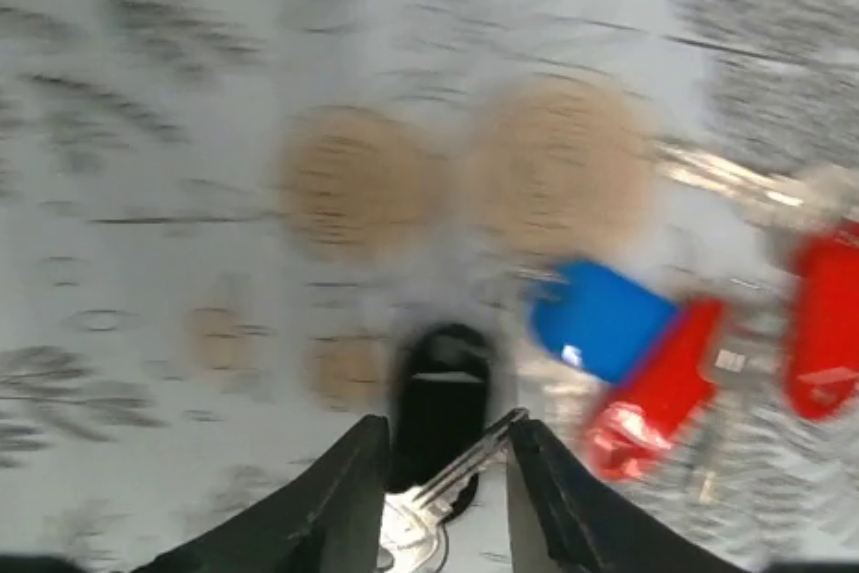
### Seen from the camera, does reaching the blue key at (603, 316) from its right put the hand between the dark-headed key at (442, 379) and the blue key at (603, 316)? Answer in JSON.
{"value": "no"}

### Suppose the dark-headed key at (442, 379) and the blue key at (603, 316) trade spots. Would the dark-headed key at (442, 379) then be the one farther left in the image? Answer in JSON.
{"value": "no"}

